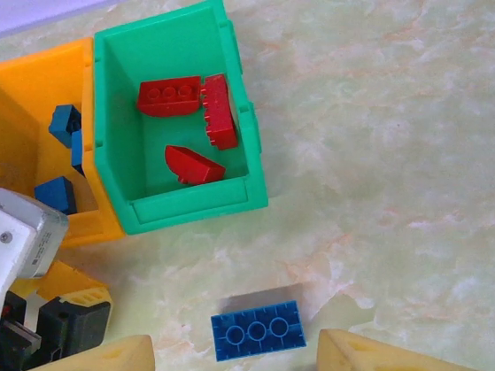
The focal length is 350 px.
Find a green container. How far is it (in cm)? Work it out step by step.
Pixel: (187, 42)
Edges: (150, 17), (192, 220)
Size in the image = √((192 − 150)² + (220 − 17)²) = 207 px
True size ≈ 18.4 cm
Depth = focal length × true size ÷ size in the image = 350 × 18.4 ÷ 207 = 31.1 cm
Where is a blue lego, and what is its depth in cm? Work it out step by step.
Pixel: (272, 328)
Edges: (214, 338), (301, 323)
Size in the image = √((301 − 214)² + (338 − 323)²) = 88 px
True size ≈ 6.4 cm
Depth = focal length × true size ÷ size in the image = 350 × 6.4 ÷ 88 = 25.5 cm
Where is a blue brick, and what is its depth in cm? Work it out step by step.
Pixel: (67, 119)
Edges: (57, 138), (74, 106)
Size in the image = √((74 − 57)² + (138 − 106)²) = 36 px
True size ≈ 3.7 cm
Depth = focal length × true size ÷ size in the image = 350 × 3.7 ÷ 36 = 36.0 cm
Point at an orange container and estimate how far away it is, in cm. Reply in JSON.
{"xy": [10, 150], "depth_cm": 32.9}
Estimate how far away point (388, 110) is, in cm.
31.4
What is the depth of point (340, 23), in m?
0.361
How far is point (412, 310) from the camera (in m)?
0.252
